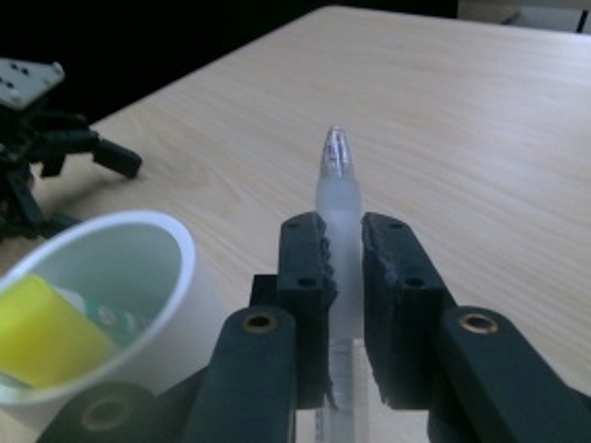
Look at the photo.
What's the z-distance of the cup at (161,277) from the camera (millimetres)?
Roughly 209 millimetres from the viewpoint.

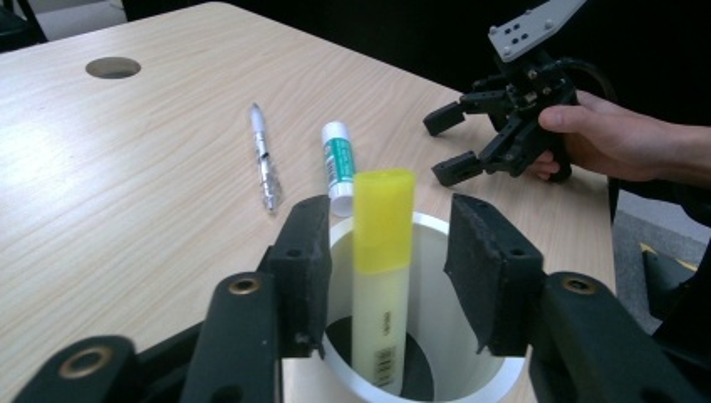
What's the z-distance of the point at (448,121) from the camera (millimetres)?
Roughly 386 millimetres from the viewpoint.

